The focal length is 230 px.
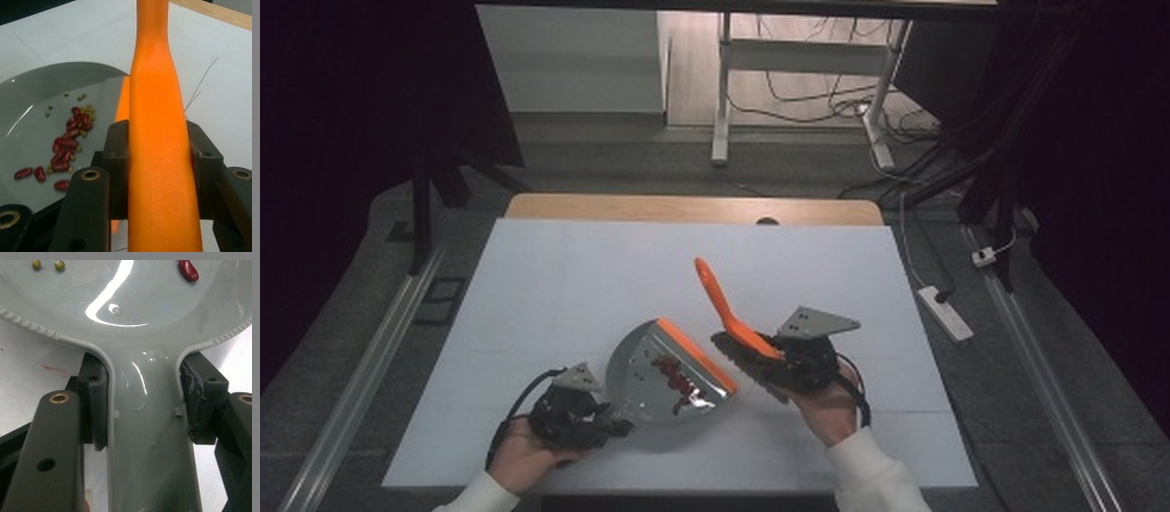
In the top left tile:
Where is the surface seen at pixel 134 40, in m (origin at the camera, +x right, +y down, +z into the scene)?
(0.015, -0.141, 0.375)

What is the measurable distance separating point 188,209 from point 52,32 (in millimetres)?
418

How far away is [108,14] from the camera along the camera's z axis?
0.446 metres

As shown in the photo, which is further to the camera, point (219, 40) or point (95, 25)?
point (95, 25)

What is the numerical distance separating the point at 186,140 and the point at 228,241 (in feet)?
0.115

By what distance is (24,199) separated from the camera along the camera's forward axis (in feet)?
0.670

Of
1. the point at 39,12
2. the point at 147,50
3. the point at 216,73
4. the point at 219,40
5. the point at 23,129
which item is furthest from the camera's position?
the point at 39,12

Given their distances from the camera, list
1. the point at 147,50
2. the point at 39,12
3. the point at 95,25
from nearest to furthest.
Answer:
1. the point at 147,50
2. the point at 95,25
3. the point at 39,12

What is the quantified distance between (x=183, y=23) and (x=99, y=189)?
1.333ft

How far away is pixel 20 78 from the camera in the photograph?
0.255 meters

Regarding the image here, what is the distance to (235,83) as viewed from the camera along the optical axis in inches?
11.36

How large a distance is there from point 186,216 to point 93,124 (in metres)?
0.192

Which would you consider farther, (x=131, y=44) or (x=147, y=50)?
(x=131, y=44)

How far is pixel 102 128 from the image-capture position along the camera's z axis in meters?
0.244

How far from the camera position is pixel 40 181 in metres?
0.214

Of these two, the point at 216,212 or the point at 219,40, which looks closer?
the point at 216,212

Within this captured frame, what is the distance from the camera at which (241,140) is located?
23.0 centimetres

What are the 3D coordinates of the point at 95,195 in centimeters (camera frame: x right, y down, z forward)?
(-0.8, 1.9, 6.1)

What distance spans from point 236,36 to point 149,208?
14.92 inches

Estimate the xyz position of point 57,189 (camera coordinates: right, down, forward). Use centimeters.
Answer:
(-6.2, 5.7, 20.8)

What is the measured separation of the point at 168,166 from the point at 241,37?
365 millimetres

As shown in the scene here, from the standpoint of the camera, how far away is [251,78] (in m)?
0.293

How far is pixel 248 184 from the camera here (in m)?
0.065
